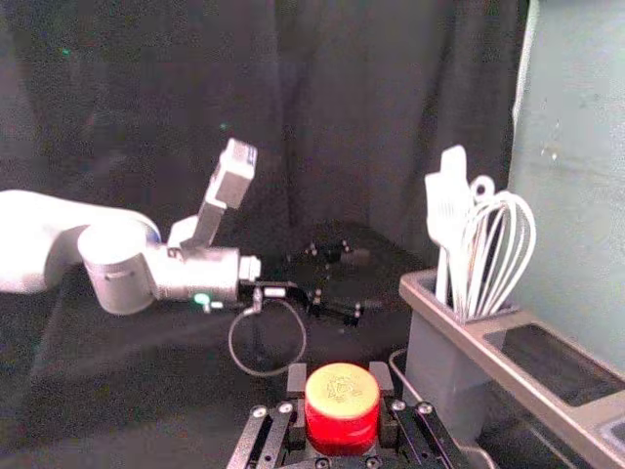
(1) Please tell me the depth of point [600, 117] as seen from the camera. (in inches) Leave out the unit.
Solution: 26.3
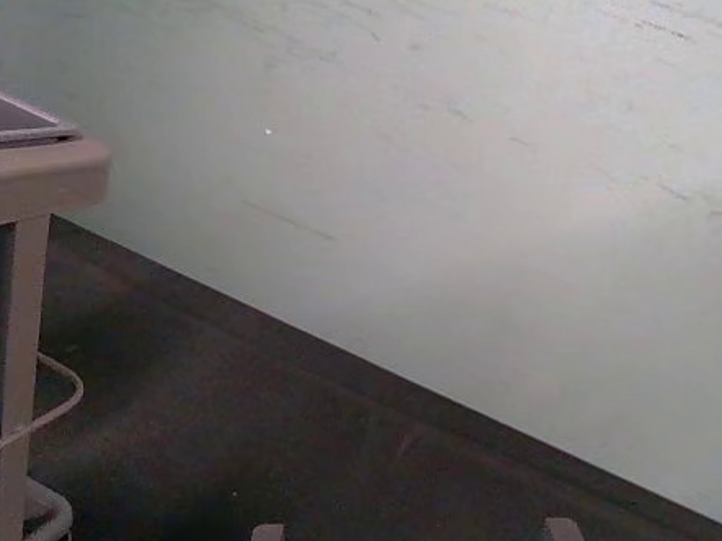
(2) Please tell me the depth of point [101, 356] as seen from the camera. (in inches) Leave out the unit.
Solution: 13.8
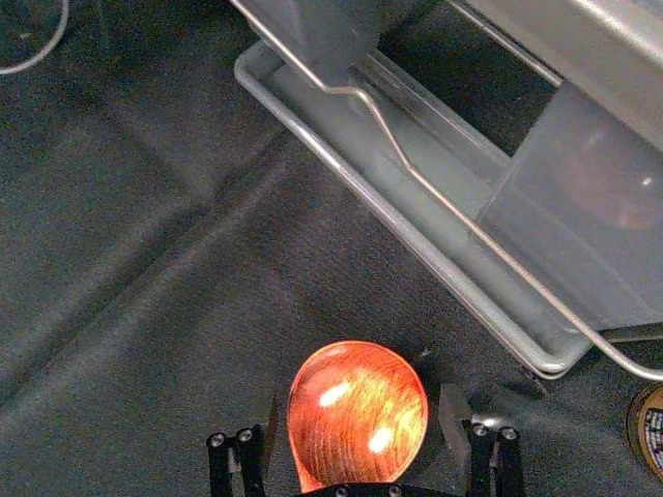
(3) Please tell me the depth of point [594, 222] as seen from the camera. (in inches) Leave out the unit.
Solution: 4.1
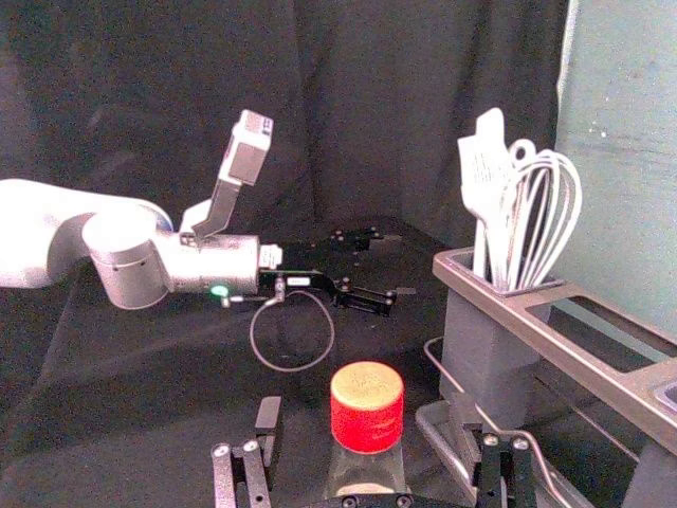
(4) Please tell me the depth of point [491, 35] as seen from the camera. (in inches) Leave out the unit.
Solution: 30.2
